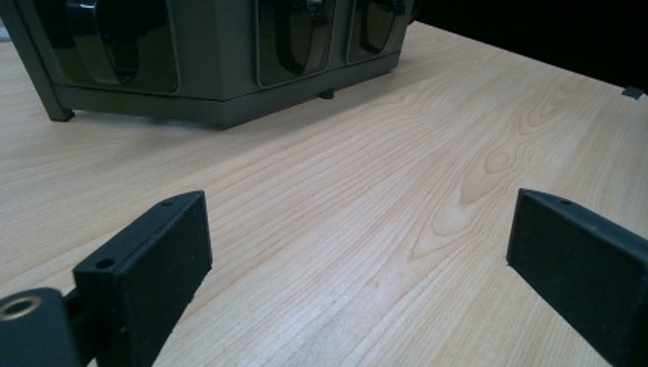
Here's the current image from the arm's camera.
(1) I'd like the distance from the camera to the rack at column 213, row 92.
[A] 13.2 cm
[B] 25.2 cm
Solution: B
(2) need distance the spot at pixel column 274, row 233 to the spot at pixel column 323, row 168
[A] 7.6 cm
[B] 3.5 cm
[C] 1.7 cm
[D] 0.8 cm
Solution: A
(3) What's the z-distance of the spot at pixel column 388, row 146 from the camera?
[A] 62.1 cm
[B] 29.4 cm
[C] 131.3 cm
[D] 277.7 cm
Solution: B
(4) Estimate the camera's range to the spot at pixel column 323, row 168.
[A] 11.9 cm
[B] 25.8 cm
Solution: B
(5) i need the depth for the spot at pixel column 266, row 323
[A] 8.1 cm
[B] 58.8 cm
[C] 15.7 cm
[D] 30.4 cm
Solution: C
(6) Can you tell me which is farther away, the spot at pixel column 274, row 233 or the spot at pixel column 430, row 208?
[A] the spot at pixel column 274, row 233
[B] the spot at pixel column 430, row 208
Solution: B
